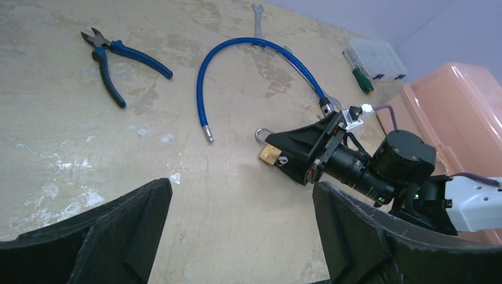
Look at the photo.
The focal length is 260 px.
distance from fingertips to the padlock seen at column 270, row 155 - 0.323 m
